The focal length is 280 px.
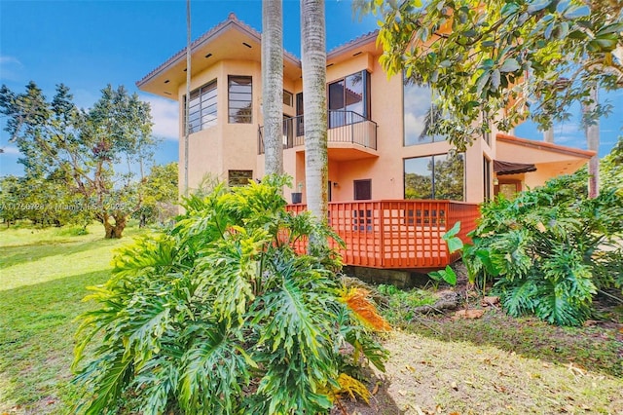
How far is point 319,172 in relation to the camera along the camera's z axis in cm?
380

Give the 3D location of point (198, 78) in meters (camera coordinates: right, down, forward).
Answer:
(-4.92, -5.60, 11.94)

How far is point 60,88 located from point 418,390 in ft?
58.5

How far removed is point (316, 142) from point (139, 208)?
13.9 metres

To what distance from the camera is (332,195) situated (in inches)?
452

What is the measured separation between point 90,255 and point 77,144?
6.93 metres

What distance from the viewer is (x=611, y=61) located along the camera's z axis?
2865 millimetres

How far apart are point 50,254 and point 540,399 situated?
1389 cm

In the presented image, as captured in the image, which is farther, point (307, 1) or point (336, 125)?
point (336, 125)

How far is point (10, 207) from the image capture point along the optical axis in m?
11.9

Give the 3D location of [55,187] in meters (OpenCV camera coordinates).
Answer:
(-11.77, -0.92, 12.66)

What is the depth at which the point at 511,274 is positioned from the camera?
14.5ft

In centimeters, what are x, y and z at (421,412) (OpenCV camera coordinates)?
(87, 162, 218)

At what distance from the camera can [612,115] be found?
5684 millimetres

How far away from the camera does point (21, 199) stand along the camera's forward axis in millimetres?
12023

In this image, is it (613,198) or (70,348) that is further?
(613,198)

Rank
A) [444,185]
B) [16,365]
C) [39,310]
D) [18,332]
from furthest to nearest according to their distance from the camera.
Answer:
[444,185] > [39,310] > [18,332] > [16,365]

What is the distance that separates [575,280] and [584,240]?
86 centimetres

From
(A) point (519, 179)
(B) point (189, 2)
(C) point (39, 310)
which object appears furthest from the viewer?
(A) point (519, 179)

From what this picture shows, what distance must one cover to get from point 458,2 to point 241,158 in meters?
8.90

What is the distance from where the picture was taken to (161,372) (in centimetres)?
165

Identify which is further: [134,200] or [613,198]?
[134,200]

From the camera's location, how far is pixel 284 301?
1.79m
